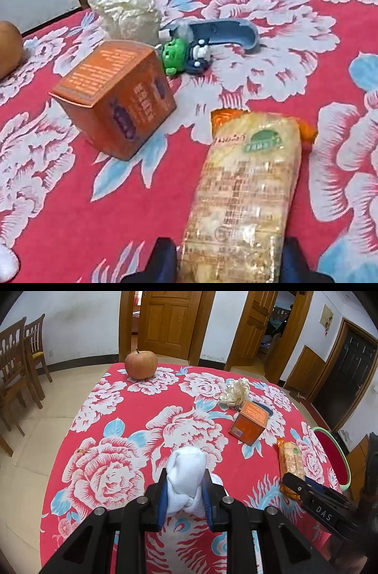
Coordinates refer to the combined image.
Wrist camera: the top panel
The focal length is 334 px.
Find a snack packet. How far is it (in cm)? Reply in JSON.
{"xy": [244, 213], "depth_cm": 12.0}
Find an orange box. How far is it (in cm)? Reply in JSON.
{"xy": [116, 105], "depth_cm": 15.8}
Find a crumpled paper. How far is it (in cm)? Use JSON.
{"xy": [126, 11], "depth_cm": 19.5}
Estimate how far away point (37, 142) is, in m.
0.21
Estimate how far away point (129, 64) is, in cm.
16.1
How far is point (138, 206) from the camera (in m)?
0.16
